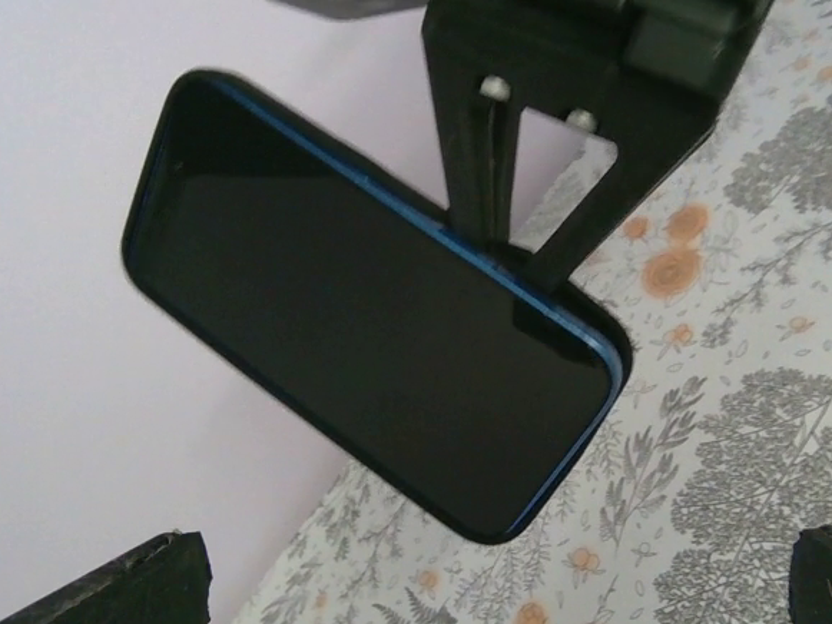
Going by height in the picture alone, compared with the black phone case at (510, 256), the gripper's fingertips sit lower.
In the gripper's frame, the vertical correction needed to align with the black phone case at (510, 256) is 2 centimetres up.
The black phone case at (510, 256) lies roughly 9 centimetres from the fingertips.
